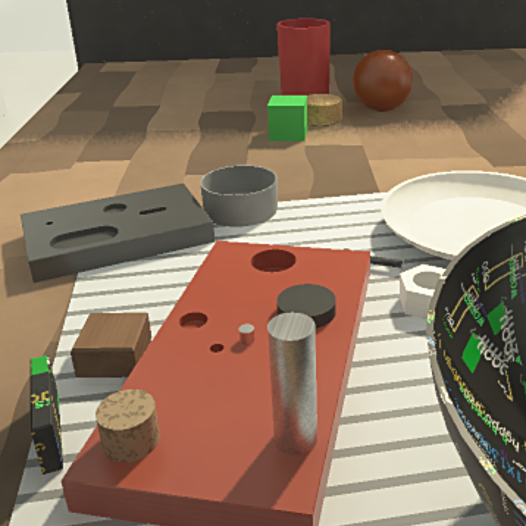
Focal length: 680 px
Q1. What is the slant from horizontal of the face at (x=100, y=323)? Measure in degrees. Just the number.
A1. 0

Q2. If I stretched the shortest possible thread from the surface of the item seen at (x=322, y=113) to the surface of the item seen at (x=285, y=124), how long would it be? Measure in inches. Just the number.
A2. 0.5

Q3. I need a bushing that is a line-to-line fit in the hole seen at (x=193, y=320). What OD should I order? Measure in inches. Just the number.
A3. 0.6

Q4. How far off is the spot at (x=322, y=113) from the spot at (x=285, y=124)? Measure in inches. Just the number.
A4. 2.2

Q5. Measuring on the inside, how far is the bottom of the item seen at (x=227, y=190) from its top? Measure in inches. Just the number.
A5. 0.9

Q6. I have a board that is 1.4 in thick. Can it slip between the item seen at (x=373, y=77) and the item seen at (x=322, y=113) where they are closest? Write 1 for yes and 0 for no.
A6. 0

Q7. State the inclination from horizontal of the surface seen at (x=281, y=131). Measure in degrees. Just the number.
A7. 90

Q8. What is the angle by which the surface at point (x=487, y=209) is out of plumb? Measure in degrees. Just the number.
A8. 90

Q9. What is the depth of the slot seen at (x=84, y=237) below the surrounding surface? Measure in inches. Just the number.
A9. 0.2

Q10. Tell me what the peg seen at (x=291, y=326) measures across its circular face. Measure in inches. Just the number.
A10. 0.7

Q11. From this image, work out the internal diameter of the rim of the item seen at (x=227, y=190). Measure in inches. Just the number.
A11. 2.2

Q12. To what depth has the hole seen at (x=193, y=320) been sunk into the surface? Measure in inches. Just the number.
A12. 0.2

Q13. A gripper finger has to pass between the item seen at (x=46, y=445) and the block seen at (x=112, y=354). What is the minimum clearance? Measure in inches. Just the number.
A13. 0.5

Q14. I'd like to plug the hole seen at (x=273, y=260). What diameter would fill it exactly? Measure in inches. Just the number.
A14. 1.1

